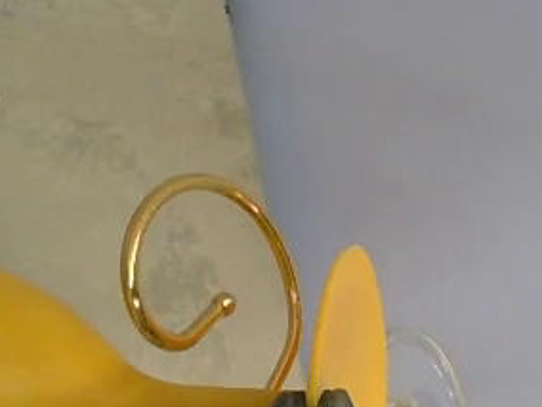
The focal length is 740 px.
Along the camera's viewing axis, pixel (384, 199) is 746 mm out.
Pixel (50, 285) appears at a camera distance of 546 mm.
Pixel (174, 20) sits 725 mm from the camera.
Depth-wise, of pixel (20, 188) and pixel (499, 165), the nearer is pixel (20, 188).
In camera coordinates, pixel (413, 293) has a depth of 733 mm.
